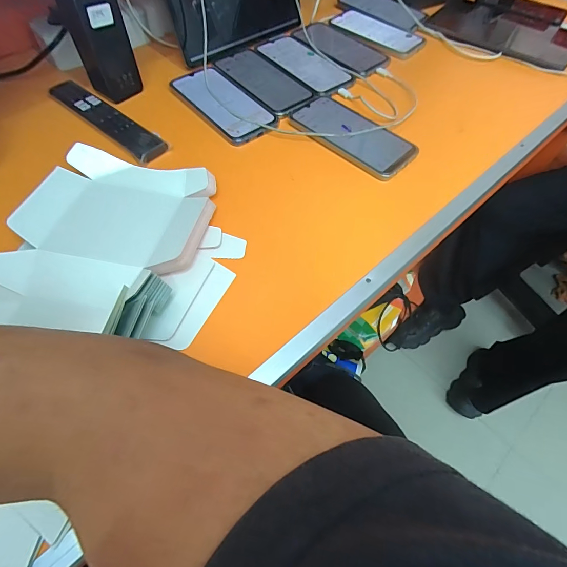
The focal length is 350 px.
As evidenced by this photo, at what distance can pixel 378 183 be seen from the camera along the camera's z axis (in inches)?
16.95

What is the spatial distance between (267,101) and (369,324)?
610 mm

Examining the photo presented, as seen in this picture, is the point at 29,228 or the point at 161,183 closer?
the point at 29,228

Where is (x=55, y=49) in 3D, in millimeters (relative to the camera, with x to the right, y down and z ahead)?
(-346, -356, 527)

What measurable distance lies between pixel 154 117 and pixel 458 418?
3.746 ft

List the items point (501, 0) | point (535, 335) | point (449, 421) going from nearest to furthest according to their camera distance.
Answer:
point (501, 0) < point (535, 335) < point (449, 421)

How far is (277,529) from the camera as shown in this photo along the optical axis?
0.099 meters

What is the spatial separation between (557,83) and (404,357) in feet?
2.649

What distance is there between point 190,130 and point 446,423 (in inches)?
42.84

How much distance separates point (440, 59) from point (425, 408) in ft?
3.074

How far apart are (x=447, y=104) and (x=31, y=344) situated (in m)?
0.585

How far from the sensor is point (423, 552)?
90mm

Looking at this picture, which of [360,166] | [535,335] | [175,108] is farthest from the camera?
[535,335]

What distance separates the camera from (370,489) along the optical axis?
0.347ft

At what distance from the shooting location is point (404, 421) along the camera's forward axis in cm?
106.8

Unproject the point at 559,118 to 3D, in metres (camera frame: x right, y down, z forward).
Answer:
(0.402, -0.241, 0.506)

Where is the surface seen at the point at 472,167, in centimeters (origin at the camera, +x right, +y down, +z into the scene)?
(24.7, -15.1, 45.4)

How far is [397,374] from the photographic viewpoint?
1.104 metres

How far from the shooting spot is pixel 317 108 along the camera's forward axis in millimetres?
494

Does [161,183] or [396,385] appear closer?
[161,183]

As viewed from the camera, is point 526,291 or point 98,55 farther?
point 526,291

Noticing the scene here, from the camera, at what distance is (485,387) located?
1044 millimetres

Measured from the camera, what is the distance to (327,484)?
107mm
